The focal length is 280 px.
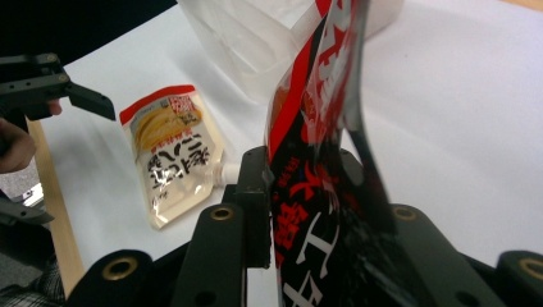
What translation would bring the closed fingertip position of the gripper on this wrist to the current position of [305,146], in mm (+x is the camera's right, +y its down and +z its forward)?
(2, -9, -27)

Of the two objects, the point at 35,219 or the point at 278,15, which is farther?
the point at 278,15

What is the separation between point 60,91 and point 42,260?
42.3cm

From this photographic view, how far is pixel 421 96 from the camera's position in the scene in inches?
10.38

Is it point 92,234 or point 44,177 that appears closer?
point 92,234

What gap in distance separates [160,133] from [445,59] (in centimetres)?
29.8

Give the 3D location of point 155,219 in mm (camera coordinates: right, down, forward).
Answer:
(-100, 58, 241)

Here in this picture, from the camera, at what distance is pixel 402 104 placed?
0.864ft

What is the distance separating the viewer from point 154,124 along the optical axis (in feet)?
0.948

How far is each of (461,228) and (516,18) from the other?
249mm

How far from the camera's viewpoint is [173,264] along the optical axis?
0.219 feet

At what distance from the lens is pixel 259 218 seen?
0.262 feet

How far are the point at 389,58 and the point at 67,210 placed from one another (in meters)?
0.368

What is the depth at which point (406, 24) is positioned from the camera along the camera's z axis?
32.0 cm

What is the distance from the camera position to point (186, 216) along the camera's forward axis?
24.6cm

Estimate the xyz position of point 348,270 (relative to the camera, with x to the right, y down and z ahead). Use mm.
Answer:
(19, 29, 69)

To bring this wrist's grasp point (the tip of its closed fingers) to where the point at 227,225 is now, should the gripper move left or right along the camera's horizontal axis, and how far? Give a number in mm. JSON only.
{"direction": "left", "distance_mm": 20}

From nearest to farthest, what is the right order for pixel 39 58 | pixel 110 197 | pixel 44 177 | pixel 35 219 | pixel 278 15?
1. pixel 35 219
2. pixel 39 58
3. pixel 110 197
4. pixel 44 177
5. pixel 278 15

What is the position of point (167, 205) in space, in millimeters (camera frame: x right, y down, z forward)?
(-91, 46, 243)

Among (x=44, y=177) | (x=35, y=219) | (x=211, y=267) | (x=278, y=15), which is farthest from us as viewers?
(x=278, y=15)

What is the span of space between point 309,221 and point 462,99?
248 millimetres

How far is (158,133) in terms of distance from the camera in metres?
0.280

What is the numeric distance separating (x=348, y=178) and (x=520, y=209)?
19.6 centimetres

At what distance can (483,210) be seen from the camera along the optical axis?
0.656 ft

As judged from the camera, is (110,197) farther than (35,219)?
Yes

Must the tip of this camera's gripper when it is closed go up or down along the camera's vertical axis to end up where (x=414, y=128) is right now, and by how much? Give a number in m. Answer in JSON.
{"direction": "up", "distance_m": 0.028}

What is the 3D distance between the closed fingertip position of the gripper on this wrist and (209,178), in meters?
0.151
